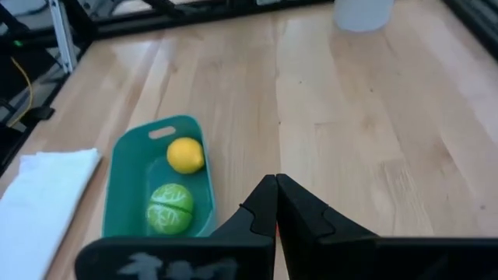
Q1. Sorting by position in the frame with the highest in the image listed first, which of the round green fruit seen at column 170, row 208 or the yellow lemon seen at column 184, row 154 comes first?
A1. the yellow lemon

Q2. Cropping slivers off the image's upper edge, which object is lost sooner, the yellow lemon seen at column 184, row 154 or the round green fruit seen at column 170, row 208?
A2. the yellow lemon

